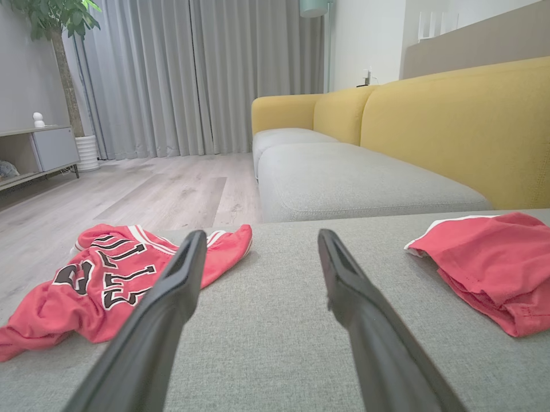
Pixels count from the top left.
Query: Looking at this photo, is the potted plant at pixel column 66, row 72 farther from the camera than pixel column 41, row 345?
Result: yes
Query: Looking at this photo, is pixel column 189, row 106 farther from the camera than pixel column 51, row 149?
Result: yes
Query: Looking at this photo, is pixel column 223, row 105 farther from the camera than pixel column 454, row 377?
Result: yes
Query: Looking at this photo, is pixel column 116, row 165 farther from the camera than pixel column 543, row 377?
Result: yes
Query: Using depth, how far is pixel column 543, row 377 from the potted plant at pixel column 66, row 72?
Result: It comes to 3.71 m.
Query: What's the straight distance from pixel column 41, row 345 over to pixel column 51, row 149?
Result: The distance is about 2.74 m.
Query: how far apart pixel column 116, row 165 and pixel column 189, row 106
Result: About 1.16 m.
